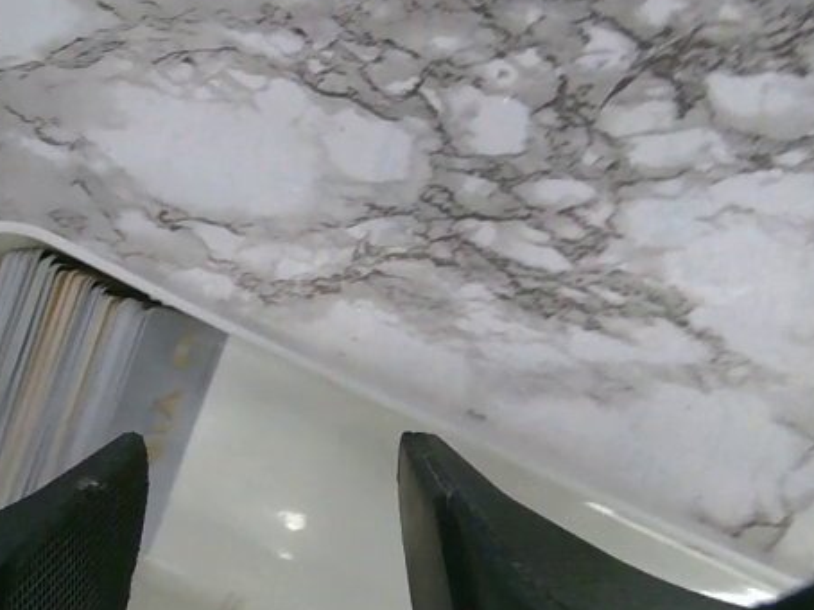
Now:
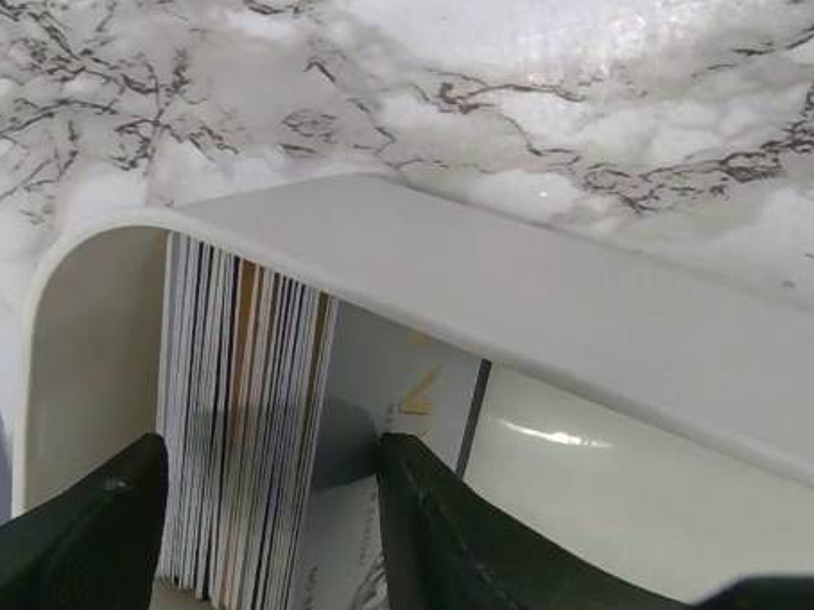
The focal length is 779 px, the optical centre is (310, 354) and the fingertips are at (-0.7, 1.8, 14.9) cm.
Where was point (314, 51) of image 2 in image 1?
[80, 174]
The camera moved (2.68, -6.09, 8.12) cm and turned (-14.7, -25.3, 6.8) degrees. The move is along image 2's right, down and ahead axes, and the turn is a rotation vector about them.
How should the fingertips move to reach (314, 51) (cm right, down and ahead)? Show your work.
Match in image 1: (80, 174)
Lens distortion: small
With the camera's turn undone = (80, 174) rotated by (14.7, 25.3, -6.8) degrees = (394, -36)
Disparity in y = -36 - 51 = -87 px
Pixels from centre = -36 - 354 = -390 px
Depth = (focal length × move down - pixels from centre × move ahead) / disparity = (779 × (-6.09) - (-390) × 8.12) / (-87) = (-4744.11 - (-3166.8)) / (-87) = -1577.31 / (-87) = 18.1 cm
Right of the camera = (x - centre x) × depth / focal length = (314 - 310) × 18.1 / 779 = 0.1 cm
Down from the camera = (y - centre y) × depth / focal length = (51 - 354) × 18.1 / 779 = -7.0 cm
Offset = (right, down, depth) - fingertips = (0.1, -7.0, 18.1) - (-0.7, 1.8, 14.9) = (0.8, -8.8, 3.2) cm
Would the fingertips close on that exact spot? no
